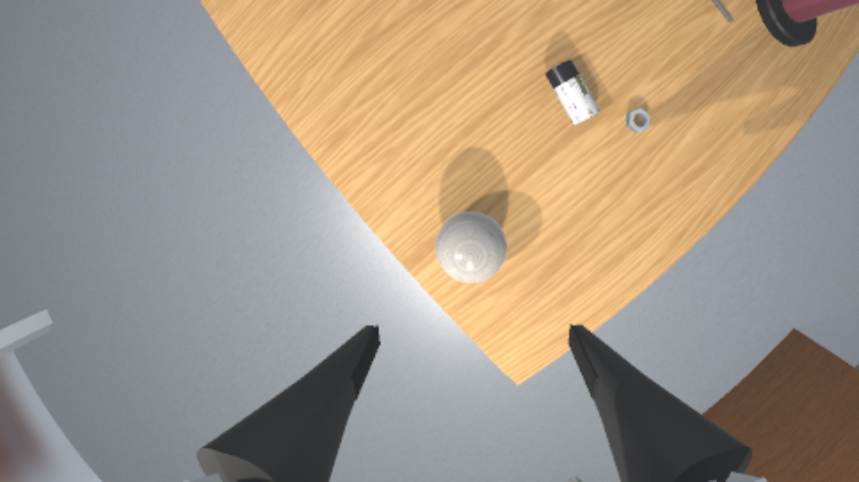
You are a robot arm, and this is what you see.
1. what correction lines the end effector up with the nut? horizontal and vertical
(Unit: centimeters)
The planar move that aligns the end effector with the nut is 15.0 centimetres right and 9.7 centimetres up.
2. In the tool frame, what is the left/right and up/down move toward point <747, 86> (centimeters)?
Along its own axes, the gripper should go toward point <747, 86> by 28.1 centimetres right and 14.0 centimetres up.
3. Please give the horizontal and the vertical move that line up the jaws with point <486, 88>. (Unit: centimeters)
The planar move that aligns the end effector with point <486, 88> is 1.1 centimetres right and 11.7 centimetres up.
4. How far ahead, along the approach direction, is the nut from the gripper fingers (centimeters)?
In the gripper's forward direction, the gap from the tips to the nut measures 19.0 centimetres.
